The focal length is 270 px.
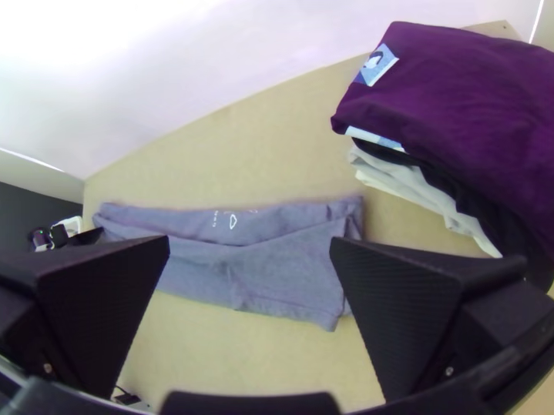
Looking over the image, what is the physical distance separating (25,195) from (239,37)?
163.5cm

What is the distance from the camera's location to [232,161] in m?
0.458

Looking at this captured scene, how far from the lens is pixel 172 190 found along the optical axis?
20.19 inches

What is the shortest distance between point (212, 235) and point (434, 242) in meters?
0.333

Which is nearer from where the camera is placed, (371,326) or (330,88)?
(371,326)

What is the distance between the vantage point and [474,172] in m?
0.169

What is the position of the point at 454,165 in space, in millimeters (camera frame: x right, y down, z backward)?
(149, -30, -183)

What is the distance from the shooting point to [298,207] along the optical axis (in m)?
0.365

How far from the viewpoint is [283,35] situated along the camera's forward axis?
0.452 metres

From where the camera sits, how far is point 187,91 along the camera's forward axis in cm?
58.6

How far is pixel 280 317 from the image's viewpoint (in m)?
0.374

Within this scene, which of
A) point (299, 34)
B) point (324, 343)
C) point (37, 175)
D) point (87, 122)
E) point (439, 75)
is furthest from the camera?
point (37, 175)

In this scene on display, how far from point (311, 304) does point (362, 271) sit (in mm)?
285

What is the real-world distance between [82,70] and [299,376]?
749 mm

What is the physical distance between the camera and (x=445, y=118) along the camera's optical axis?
0.606 ft

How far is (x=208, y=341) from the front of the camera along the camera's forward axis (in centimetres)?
41.8

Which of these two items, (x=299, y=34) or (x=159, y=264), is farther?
(x=299, y=34)

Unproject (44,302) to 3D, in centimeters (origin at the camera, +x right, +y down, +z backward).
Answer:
(-4.8, 2.3, -3.7)

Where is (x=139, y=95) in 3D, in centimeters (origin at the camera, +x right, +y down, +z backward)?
(-34.8, -28.0, -56.1)

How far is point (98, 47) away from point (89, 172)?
785 millimetres

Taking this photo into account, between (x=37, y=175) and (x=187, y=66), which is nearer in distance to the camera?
(x=187, y=66)

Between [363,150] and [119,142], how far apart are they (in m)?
0.812

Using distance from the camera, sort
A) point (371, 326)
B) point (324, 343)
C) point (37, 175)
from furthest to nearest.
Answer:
point (37, 175) → point (324, 343) → point (371, 326)
